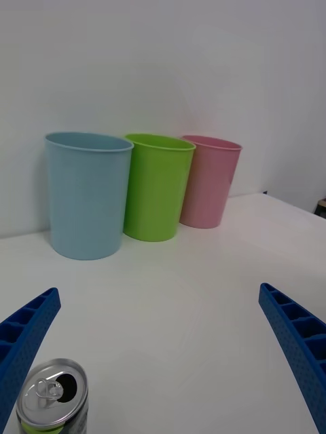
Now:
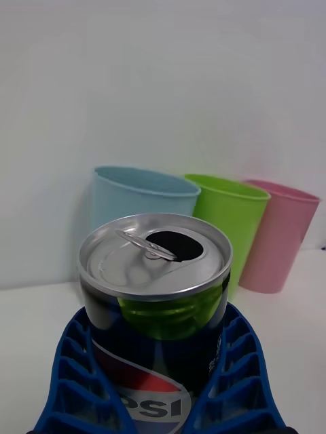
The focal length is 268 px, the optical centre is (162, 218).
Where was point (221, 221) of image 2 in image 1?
[155, 170]
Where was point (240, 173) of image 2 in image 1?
[178, 130]
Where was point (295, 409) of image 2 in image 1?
[208, 294]
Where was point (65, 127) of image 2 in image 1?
[15, 101]
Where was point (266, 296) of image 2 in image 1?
[205, 230]
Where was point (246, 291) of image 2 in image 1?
[188, 228]
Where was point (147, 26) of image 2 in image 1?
[74, 4]
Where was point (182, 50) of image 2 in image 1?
[109, 24]
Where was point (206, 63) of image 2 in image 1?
[132, 34]
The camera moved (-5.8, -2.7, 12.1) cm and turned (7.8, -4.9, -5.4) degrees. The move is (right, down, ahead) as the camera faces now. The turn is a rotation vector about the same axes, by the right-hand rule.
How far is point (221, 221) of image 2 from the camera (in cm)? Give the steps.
In image 1: (155, 170)
Lens distortion: small
With the camera's turn undone = (155, 170) rotated by (-7.8, 4.9, 5.4) degrees = (181, 208)
Disparity in x = 181 - 221 = -40 px
Pixels from centre = 181 - 162 = 19 px
Depth = (focal length * move right - pixels from centre * move ahead) / disparity = (268 * (-5.8) - 19 * 12.1) / (-40) = (-1554.4 - 229.9) / (-40) = -1784.3 / (-40) = 44.6 cm
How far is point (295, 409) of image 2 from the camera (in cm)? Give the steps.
In image 1: (208, 294)
Lens distortion: small
With the camera's turn undone = (208, 294) rotated by (-7.8, 4.9, 5.4) degrees = (225, 343)
Disparity in x = 225 - 295 = -70 px
Pixels from centre = 225 - 162 = 63 px
Depth = (focal length * move right - pixels from centre * move ahead) / disparity = (268 * (-5.8) - 63 * 12.1) / (-70) = (-1554.4 - 762.3) / (-70) = -2316.7 / (-70) = 33.1 cm
